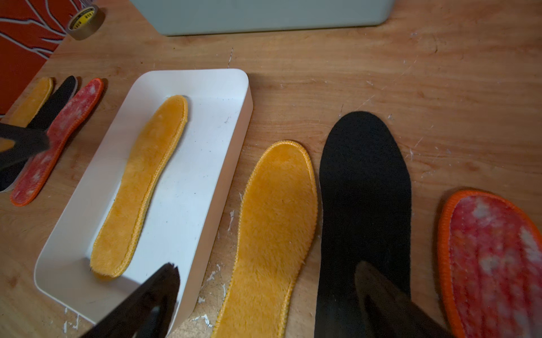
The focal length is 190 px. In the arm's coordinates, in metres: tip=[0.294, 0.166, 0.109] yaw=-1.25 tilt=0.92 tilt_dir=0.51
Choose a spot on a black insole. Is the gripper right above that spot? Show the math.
Black insole: at (364, 182)
Spot straight below the gripper: (290, 267)
Offset right in the picture ≈ 0.076 m
Offset up in the picture ≈ 0.072 m
Picture right, in the arm's axes = (cos(yaw), sin(yaw)) = (cos(-1.25), sin(-1.25)) = (0.315, -0.949)
Picture up, in the arm's axes = (-sin(yaw), cos(yaw)) = (0.949, 0.315)
Move = offset right × picture right + offset up × picture up = 0.076 × (0.315, -0.949) + 0.072 × (0.949, 0.315) = (0.092, -0.049) m
Target = tip + move = (0.294, 0.166) + (0.092, -0.049) = (0.386, 0.117) m
Distance to move = √(0.092² + (-0.049)²) = 0.104 m
Lined up (within 0.02 m)? 0.104 ≥ 0.02, so no
